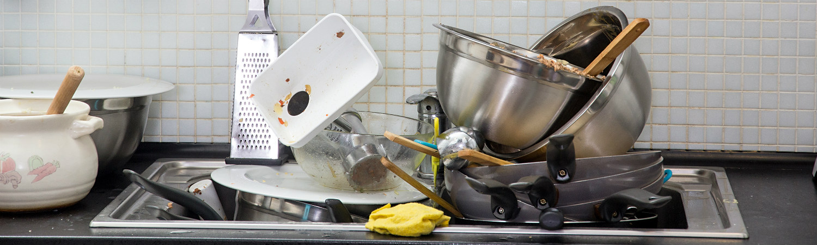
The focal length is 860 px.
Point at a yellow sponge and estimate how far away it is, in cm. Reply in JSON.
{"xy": [406, 220], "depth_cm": 107.7}
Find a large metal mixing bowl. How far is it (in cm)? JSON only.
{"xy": [504, 89], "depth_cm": 115.5}
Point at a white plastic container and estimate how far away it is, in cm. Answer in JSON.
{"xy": [315, 79], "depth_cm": 130.5}
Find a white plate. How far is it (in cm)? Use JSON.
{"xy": [303, 186], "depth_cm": 132.2}
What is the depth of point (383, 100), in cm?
157.7
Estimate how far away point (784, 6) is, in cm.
151.5
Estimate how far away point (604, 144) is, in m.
1.14
